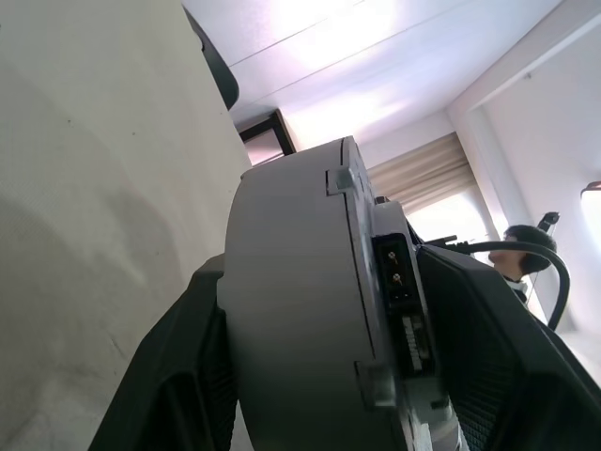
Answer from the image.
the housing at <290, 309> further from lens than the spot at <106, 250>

no

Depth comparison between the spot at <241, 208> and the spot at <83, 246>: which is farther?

the spot at <83, 246>

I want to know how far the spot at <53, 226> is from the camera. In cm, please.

12.1 cm

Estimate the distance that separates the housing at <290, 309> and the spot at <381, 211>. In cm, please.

3.7 cm

